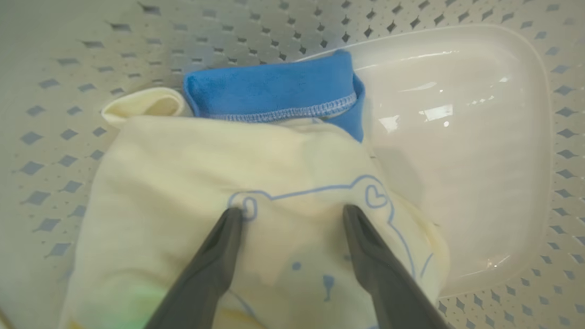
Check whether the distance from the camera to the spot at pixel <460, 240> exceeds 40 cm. no
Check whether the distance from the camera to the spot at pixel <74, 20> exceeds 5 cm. yes
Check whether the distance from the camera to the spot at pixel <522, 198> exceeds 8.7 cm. yes
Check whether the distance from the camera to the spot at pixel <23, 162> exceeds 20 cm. no
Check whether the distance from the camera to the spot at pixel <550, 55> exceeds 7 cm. yes
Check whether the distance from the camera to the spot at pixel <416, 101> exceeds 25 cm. no
